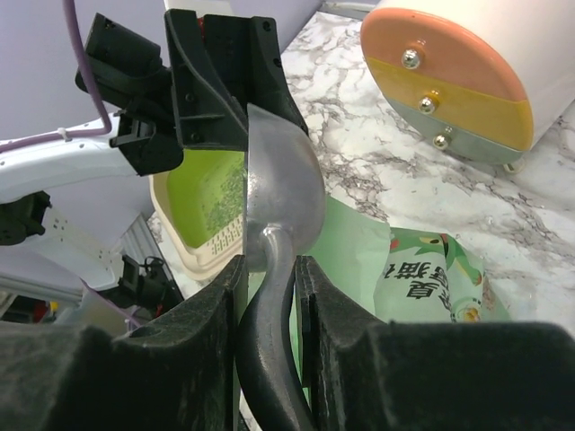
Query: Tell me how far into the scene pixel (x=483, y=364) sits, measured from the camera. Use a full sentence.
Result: The depth of pixel (x=483, y=364) is 0.032 metres.
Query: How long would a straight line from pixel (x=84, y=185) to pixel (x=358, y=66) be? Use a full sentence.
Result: In the real scene, pixel (x=84, y=185) and pixel (x=358, y=66) are separated by 0.696 metres, point to point.
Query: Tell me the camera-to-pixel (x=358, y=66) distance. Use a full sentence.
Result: The camera is separated from pixel (x=358, y=66) by 0.721 metres.
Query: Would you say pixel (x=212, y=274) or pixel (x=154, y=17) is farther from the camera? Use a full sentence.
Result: Between pixel (x=212, y=274) and pixel (x=154, y=17), the more distant from the lens is pixel (x=154, y=17).
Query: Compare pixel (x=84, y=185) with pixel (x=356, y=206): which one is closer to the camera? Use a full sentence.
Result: Of pixel (x=84, y=185) and pixel (x=356, y=206), the lower depth value goes to pixel (x=356, y=206).
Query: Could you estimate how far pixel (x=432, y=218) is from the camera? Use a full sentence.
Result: Relative to the camera, pixel (x=432, y=218) sits at a depth of 0.506 metres.
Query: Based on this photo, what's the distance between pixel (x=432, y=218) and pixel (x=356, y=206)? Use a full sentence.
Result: Between pixel (x=432, y=218) and pixel (x=356, y=206), the distance is 0.127 metres.
